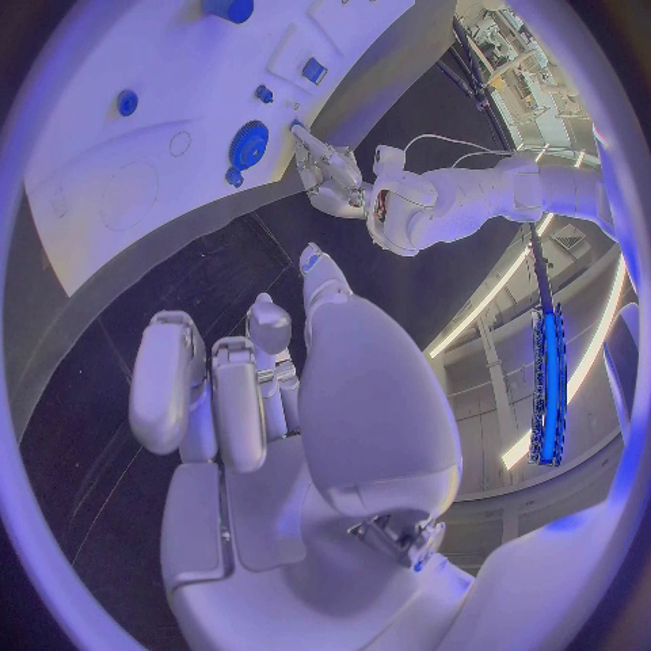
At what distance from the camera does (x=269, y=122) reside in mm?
189

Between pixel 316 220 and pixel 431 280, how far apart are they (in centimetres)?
77.1

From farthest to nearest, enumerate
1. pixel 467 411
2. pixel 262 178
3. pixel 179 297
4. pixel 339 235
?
1. pixel 467 411
2. pixel 339 235
3. pixel 179 297
4. pixel 262 178

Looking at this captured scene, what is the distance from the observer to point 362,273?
105.1 centimetres

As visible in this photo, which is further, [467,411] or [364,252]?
[467,411]

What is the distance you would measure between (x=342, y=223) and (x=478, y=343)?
3.128 metres

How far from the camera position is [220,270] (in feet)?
2.280

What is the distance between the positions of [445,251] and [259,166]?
1.132 m

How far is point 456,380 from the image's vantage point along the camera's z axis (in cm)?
254.2

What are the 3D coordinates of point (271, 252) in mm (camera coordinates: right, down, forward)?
(-240, -294, 884)

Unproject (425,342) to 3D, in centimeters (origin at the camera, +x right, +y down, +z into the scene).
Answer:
(75.4, 9.9, 117.2)

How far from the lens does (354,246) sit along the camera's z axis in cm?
100.0

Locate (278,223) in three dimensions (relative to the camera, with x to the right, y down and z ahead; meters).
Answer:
(-0.226, -0.457, 0.950)

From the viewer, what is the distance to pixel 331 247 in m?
1.008

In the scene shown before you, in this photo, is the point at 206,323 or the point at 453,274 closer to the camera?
the point at 206,323

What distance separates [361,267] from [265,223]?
58.7 centimetres

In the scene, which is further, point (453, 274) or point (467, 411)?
point (467, 411)

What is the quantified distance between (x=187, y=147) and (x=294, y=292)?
2.693 ft

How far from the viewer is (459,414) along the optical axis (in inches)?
90.77

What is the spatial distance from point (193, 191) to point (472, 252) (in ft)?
4.609

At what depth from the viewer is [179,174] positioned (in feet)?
0.451

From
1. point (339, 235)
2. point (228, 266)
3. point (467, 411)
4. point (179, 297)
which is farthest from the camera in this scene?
point (467, 411)

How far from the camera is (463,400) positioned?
7.536ft
